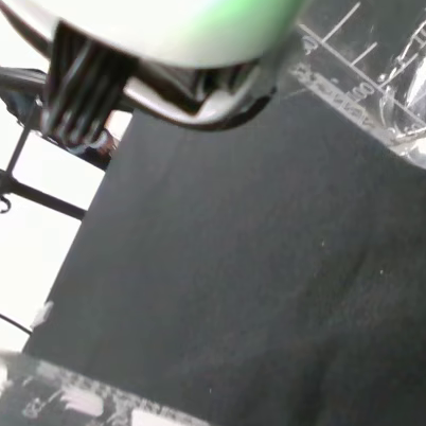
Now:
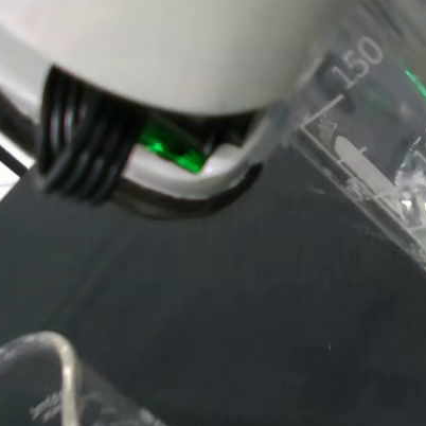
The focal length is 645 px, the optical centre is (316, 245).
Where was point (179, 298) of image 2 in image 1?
[193, 263]
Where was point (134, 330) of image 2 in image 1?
[159, 312]
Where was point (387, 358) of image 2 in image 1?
[380, 226]
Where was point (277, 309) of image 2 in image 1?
[272, 230]
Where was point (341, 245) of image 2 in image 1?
[325, 132]
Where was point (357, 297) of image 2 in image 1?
[345, 176]
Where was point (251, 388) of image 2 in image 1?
[255, 322]
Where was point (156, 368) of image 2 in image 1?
[176, 341]
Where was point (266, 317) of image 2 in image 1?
[264, 243]
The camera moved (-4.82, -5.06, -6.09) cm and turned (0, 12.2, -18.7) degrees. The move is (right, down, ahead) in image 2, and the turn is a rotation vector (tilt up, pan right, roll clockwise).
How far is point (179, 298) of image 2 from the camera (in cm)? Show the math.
Same point in image 1: (193, 263)
Lens distortion: small
With the camera's turn undone = (193, 263) rotated by (0, -12.2, 18.7) degrees = (46, 198)
Shift in x = 46 - 179 = -133 px
Pixels from centre = 46 - 316 = -270 px
Depth = (focal length × move right - pixels from centre × move ahead) / shift = (645 × (-4.82) - (-270) × (-6.09)) / (-133) = (-3108.9 - 1644.3) / (-133) = -4753.2 / (-133) = 35.7 cm
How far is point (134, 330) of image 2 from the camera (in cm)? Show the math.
Same point in image 1: (159, 312)
Lens distortion: small
With the camera's turn undone = (159, 312) rotated by (0, -12.2, 18.7) degrees = (-9, 236)
Shift in x = -9 - 134 = -143 px
Pixels from centre = -9 - 316 = -325 px
Depth = (focal length × move right - pixels from centre × move ahead) / shift = (645 × (-4.82) - (-325) × (-6.09)) / (-143) = (-3108.9 - 1979.25) / (-143) = -5088.15 / (-143) = 35.6 cm
